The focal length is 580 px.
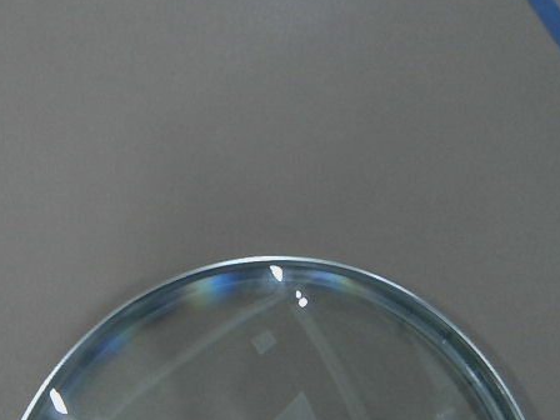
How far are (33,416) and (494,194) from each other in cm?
18.3

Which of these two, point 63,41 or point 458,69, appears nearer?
point 63,41

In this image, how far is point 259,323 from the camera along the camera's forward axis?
0.200 metres

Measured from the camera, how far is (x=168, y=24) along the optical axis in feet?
0.708

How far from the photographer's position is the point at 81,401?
0.187 meters

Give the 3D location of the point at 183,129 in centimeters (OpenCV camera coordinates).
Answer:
(-3.5, -2.9, 21.0)

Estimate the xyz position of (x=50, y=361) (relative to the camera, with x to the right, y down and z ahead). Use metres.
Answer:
(-0.077, 0.051, 0.190)

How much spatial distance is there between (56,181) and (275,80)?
0.088m

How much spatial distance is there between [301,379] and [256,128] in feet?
0.300

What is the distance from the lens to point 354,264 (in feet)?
0.693

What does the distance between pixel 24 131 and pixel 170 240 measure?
64 mm

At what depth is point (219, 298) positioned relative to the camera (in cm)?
19.9

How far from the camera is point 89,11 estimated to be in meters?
0.212

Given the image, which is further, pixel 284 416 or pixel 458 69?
pixel 458 69

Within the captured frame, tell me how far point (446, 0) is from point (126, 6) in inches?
4.90

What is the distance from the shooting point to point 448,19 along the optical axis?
234 mm

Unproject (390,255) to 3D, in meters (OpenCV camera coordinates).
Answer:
(0.040, 0.017, 0.215)

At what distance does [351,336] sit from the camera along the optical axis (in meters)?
0.204

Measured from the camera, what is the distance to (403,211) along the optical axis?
0.219 metres

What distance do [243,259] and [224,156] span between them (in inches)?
1.52

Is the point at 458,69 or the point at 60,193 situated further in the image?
the point at 458,69
